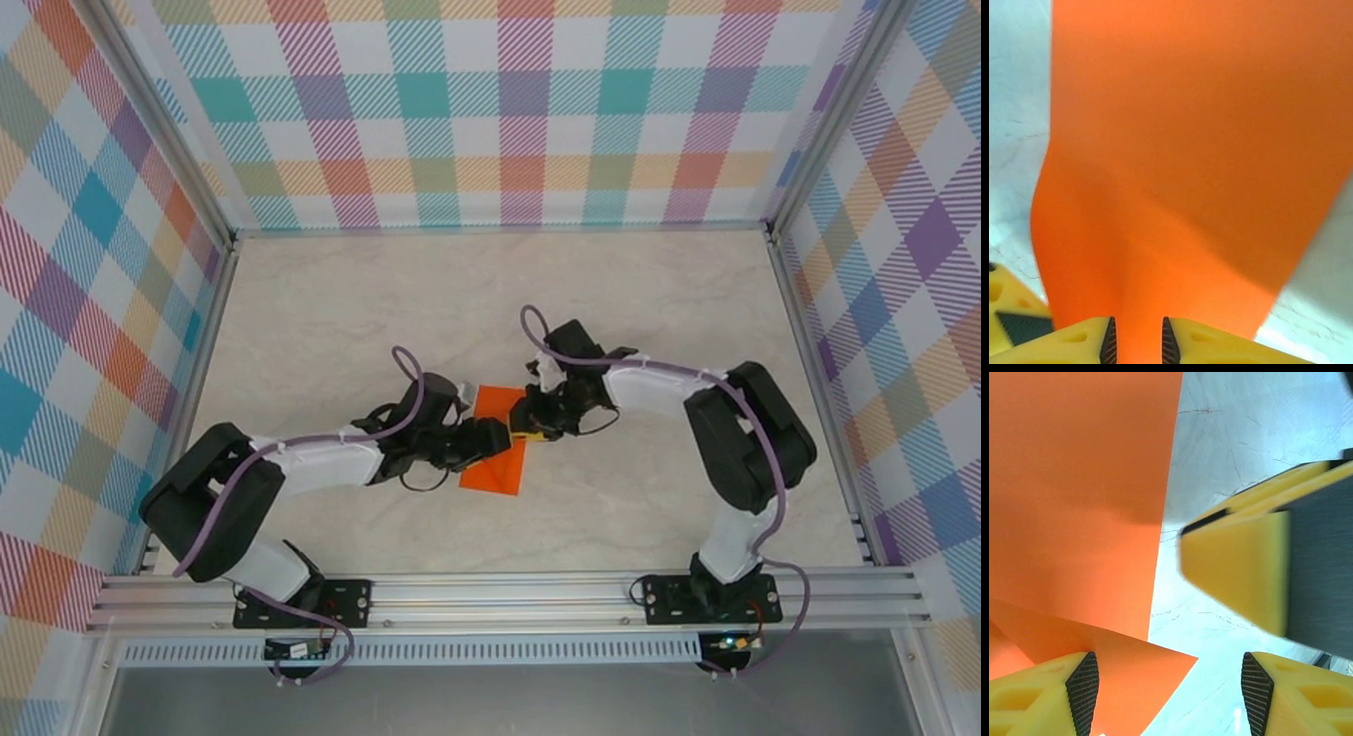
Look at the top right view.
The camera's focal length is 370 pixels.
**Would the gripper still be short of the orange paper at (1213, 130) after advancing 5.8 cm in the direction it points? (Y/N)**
N.

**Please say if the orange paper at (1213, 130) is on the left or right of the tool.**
Right, that's it.

